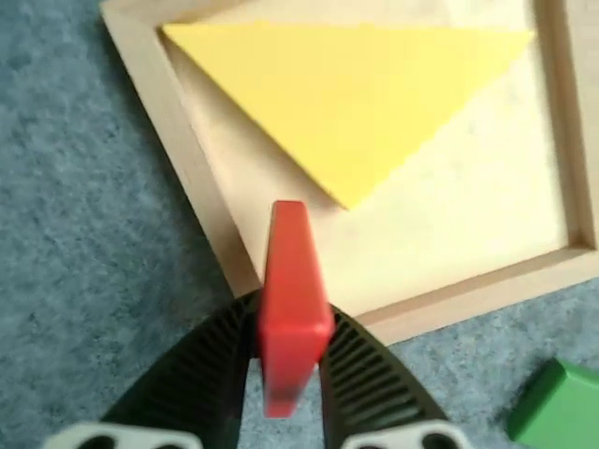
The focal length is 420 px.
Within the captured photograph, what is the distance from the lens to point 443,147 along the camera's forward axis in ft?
0.416

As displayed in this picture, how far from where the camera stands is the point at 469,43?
111 millimetres

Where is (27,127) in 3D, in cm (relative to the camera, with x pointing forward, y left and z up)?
(12.1, 8.1, 2.8)

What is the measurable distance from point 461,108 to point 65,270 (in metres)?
0.131

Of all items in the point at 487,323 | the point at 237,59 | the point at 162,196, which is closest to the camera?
the point at 237,59

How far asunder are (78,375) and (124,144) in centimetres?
8.5

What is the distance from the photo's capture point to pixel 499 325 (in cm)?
15.2

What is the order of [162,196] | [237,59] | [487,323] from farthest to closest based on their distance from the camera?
[487,323]
[162,196]
[237,59]

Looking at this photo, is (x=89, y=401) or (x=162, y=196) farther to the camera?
(x=89, y=401)

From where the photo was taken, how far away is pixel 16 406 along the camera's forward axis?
15.1cm

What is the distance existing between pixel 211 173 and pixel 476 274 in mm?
91

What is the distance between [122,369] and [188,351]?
0.228 ft

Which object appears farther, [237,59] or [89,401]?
[89,401]

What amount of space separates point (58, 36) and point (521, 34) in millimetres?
124

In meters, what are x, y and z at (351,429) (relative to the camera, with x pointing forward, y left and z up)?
(0.079, -0.008, -0.038)

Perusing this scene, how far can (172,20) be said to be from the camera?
107 mm

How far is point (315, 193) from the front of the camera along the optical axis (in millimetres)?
129

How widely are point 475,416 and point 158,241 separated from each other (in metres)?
0.135

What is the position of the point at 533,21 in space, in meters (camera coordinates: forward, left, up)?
(0.117, -0.062, 0.056)

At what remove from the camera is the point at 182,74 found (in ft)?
0.377

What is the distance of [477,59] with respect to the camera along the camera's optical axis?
0.370 feet

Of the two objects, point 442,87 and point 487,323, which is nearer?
point 442,87

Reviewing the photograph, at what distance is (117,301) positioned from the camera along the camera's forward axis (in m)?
0.141
